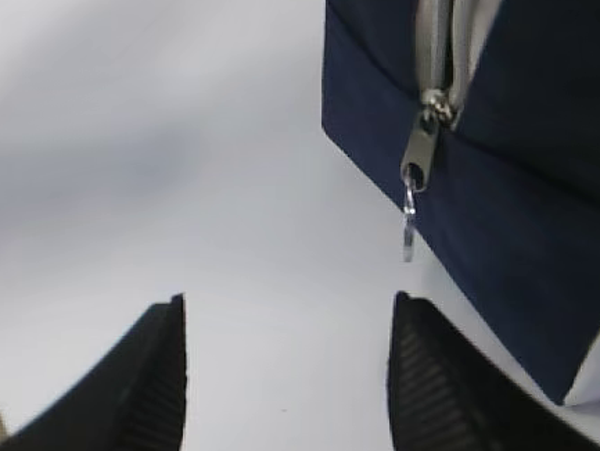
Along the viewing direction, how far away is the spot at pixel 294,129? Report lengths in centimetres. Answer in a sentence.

In camera coordinates, the spot at pixel 294,129 has a depth of 28.8 centimetres.

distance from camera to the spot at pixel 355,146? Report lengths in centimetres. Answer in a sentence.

In camera coordinates, the spot at pixel 355,146 has a depth of 23.3 centimetres.

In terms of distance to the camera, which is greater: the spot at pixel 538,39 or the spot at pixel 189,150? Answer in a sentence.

Between the spot at pixel 538,39 and the spot at pixel 189,150, the one lying at greater depth is the spot at pixel 189,150.

